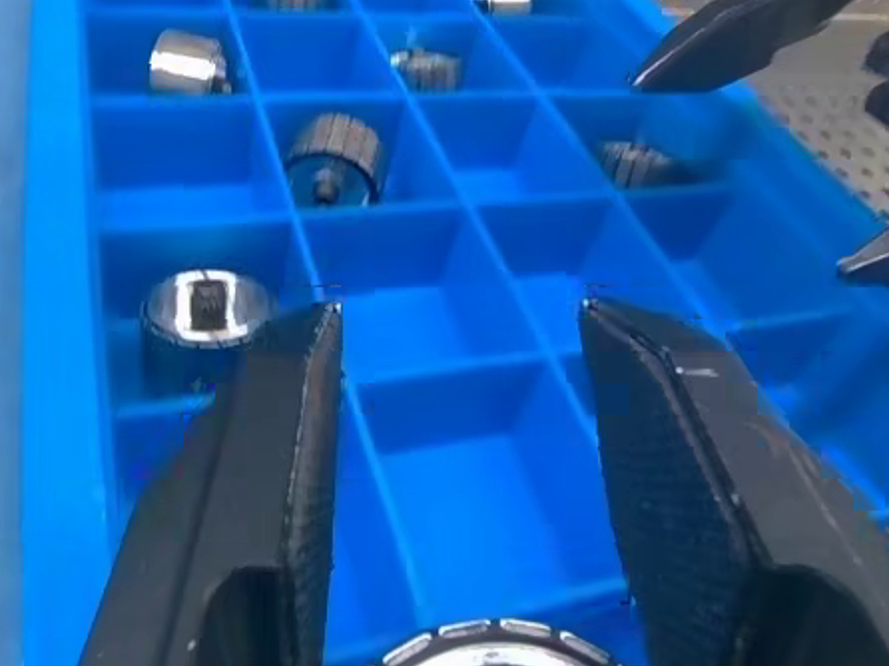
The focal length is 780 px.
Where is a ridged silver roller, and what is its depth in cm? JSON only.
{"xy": [337, 160], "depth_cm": 23.9}
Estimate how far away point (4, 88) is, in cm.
27.9
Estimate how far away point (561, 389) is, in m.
0.186
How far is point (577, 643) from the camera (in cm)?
7.7
